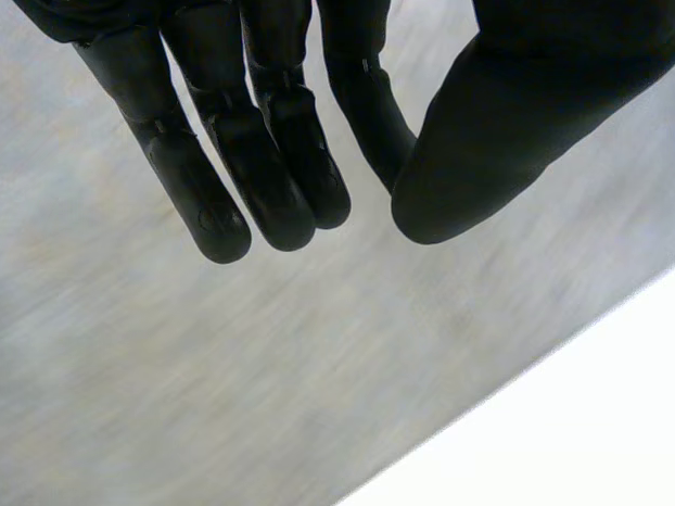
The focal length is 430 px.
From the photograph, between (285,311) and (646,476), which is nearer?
(646,476)

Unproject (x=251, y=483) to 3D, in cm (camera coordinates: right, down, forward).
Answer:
(-9.9, 26.5, 48.5)

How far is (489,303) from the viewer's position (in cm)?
60.5

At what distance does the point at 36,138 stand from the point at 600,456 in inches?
25.83

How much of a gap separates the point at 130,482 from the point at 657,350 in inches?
23.80

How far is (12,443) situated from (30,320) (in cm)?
12.4

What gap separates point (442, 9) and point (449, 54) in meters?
0.076

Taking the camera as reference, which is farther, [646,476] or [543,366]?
[543,366]

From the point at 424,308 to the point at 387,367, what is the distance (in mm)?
94

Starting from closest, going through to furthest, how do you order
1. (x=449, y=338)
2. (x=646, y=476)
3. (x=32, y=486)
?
1. (x=646, y=476)
2. (x=32, y=486)
3. (x=449, y=338)

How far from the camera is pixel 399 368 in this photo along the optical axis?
0.554m

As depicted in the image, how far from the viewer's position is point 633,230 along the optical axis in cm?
69.9

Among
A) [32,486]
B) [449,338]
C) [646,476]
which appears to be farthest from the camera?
[449,338]

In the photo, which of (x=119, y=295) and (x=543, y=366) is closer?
(x=119, y=295)

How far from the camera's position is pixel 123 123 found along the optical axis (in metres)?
0.507

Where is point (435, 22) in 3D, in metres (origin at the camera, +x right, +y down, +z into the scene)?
(0.151, -0.355, 0.653)

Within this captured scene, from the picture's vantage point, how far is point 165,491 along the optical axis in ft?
1.512

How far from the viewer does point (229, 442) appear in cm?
48.6

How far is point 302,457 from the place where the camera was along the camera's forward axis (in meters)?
0.504

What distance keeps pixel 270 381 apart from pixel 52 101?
0.413m

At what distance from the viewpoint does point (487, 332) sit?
59.7 centimetres

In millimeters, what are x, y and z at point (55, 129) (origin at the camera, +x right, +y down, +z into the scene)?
(-323, -141, 485)

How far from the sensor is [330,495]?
0.506 meters
